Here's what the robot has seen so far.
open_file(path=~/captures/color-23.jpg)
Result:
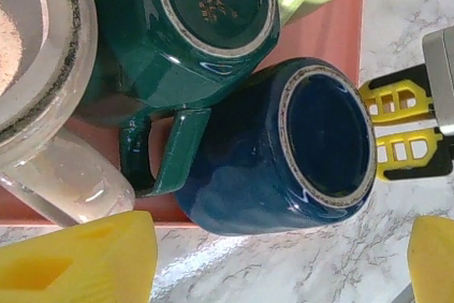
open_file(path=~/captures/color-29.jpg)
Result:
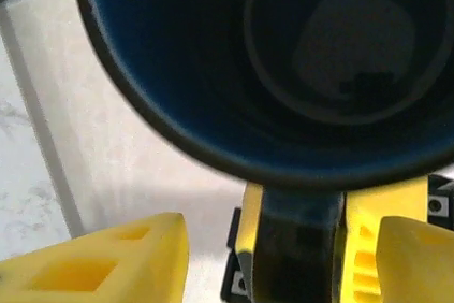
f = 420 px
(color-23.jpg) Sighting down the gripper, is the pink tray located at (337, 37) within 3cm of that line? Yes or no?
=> no
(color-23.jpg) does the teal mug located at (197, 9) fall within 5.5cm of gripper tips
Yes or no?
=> no
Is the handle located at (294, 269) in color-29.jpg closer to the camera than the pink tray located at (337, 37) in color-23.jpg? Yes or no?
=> yes
